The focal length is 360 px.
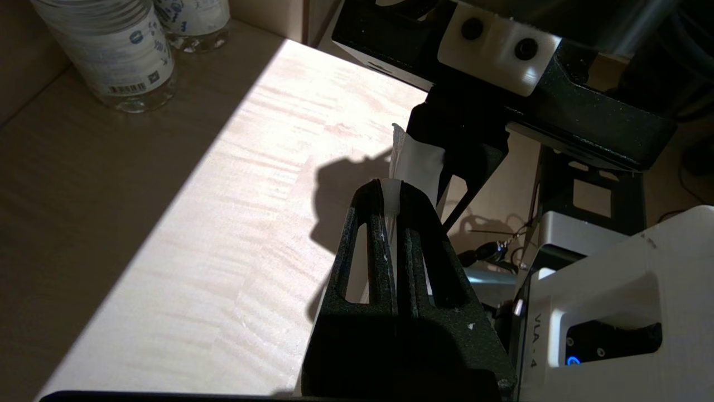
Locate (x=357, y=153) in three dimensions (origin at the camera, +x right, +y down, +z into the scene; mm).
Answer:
(0, -47, 321)

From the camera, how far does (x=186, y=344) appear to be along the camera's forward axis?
0.231 m

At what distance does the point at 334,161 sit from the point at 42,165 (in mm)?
222

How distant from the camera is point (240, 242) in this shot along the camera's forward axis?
0.878ft

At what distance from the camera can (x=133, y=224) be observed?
26.0cm

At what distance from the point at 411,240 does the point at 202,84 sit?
0.303 m

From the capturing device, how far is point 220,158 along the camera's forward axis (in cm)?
29.6

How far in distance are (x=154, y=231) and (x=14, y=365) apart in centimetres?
10.5

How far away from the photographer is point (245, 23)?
1.216 feet

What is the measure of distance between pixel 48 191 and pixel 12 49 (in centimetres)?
10.9

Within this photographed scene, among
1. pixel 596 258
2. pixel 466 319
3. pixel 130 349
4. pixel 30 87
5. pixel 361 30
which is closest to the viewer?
pixel 466 319

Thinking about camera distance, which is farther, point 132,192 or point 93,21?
point 132,192

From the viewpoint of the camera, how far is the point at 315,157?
0.312 metres

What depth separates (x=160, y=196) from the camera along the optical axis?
27.3cm

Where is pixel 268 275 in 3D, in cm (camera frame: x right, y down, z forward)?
(-6.5, 4.9, 26.0)

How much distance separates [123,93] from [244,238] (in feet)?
0.496

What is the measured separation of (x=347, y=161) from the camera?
1.034ft

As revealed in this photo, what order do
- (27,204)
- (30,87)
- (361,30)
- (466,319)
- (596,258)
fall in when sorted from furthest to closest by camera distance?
(596,258), (30,87), (27,204), (361,30), (466,319)

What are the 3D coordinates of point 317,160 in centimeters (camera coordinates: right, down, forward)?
(-3.5, -3.9, 31.1)

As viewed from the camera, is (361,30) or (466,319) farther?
(361,30)

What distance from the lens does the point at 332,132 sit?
327mm

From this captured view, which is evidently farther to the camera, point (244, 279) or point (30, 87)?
point (30, 87)
